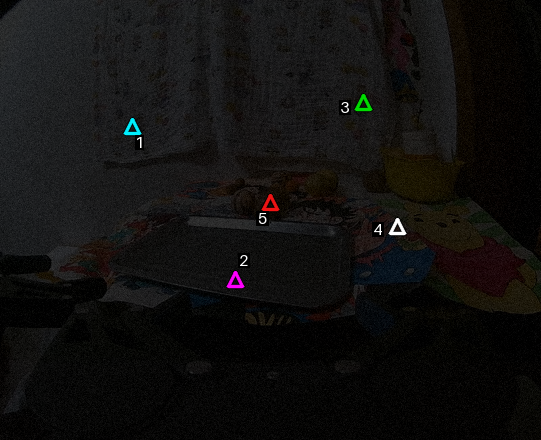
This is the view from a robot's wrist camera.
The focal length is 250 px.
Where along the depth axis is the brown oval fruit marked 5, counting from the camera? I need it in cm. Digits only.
44.1

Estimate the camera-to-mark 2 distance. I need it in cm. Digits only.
28.7

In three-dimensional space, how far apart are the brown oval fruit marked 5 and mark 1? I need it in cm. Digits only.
59.6

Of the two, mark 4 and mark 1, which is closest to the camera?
mark 4

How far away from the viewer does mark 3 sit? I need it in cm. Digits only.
54.2

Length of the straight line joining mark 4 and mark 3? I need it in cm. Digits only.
39.5

